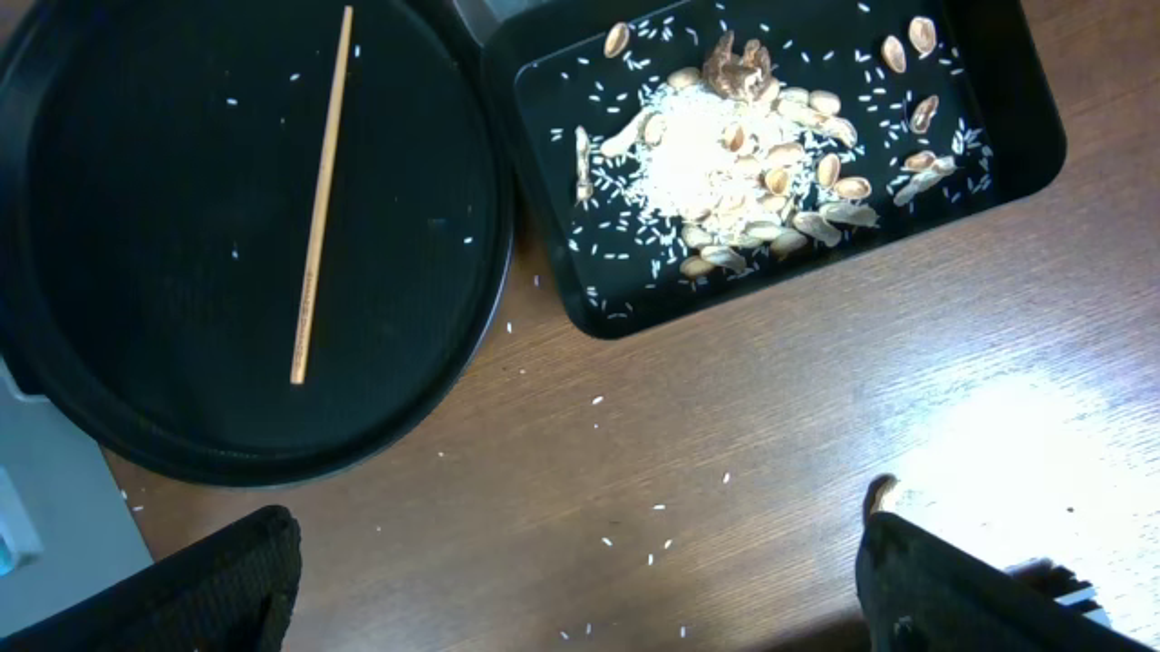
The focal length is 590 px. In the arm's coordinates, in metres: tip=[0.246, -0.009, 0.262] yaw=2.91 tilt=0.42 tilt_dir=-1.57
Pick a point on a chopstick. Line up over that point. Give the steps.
Chopstick: at (319, 189)
Where the gripper would land: (621, 371)
Error right in the picture ≈ -0.196 m
Error up in the picture ≈ 0.115 m
Picture right, in the arm's axes = (cos(yaw), sin(yaw)) = (cos(2.91), sin(2.91)) = (-0.973, 0.230)
Picture up, in the arm's axes = (-sin(yaw), cos(yaw)) = (-0.230, -0.973)
Move = error right * picture right + error up * picture up = -0.196 * (-0.973, 0.230) + 0.115 * (-0.230, -0.973) = (0.164, -0.157) m
Goal = tip + move = (0.246, -0.009) + (0.164, -0.157) = (0.410, -0.166) m
Distance to move = sqrt(0.164^2 + (-0.157)^2) = 0.227 m
Already lined up (within 0.02 m)? 0.227 >= 0.02, so no
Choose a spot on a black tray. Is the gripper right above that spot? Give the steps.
Black tray: at (997, 93)
Where the gripper would land: (621, 371)
Error right in the picture ≈ 0.206 m
Error up in the picture ≈ 0.160 m
Picture right, in the arm's axes = (cos(yaw), sin(yaw)) = (cos(2.91), sin(2.91)) = (-0.973, 0.230)
Picture up, in the arm's axes = (-sin(yaw), cos(yaw)) = (-0.230, -0.973)
Move = error right * picture right + error up * picture up = 0.206 * (-0.973, 0.230) + 0.160 * (-0.230, -0.973) = (-0.237, -0.108) m
Goal = tip + move = (0.246, -0.009) + (-0.237, -0.108) = (0.009, -0.117) m
Distance to move = sqrt((-0.237)^2 + (-0.108)^2) = 0.260 m
Lined up (within 0.02 m)? 0.260 >= 0.02, so no
